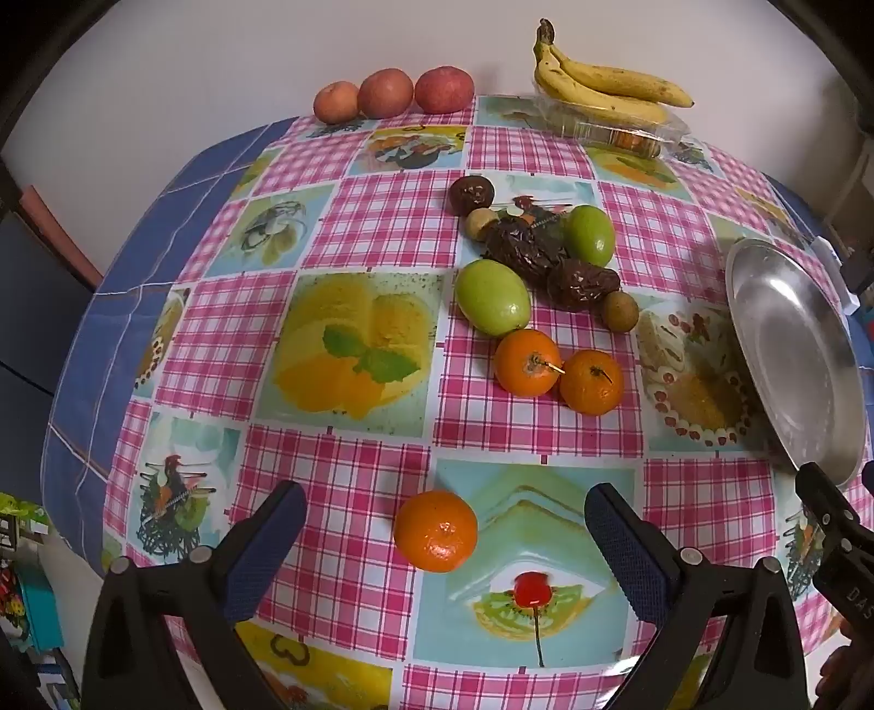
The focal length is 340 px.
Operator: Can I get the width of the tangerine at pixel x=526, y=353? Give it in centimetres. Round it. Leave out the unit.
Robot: 4
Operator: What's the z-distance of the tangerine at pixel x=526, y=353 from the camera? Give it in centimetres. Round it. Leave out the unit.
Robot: 16
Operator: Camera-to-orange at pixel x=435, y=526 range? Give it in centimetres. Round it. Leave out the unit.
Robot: 14
